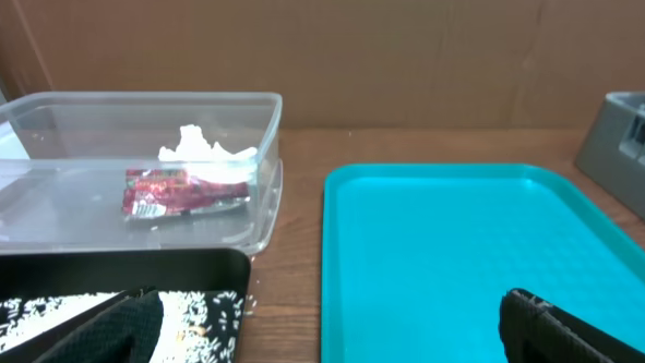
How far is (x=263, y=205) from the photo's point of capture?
0.352m

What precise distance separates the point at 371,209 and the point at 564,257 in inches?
7.77

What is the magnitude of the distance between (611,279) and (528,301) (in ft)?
1.049

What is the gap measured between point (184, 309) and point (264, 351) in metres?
0.078

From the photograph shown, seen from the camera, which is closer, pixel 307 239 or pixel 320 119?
pixel 307 239

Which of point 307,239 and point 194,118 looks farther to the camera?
point 194,118

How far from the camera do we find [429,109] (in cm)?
59.5

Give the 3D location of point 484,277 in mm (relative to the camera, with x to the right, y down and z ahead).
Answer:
(146, 87, 317)

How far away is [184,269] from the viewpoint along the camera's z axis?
0.298 m

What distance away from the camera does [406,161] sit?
0.507 m

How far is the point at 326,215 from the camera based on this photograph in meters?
0.377

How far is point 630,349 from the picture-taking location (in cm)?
6.1

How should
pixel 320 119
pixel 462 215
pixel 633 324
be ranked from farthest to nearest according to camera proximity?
pixel 320 119
pixel 462 215
pixel 633 324

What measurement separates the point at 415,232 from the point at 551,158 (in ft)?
0.977

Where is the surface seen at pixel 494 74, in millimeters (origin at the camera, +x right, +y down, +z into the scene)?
(280, -173, 562)

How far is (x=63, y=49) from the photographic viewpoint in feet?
1.831

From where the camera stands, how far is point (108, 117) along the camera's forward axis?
0.453 m

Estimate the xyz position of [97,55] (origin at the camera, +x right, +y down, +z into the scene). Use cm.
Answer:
(-35.3, -19.9, 56.0)

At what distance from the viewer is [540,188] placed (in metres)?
0.441

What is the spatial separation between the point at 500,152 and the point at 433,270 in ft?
0.976

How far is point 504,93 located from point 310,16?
34.1 cm

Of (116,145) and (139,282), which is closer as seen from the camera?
(139,282)

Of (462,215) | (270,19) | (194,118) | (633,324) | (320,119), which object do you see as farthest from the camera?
(320,119)
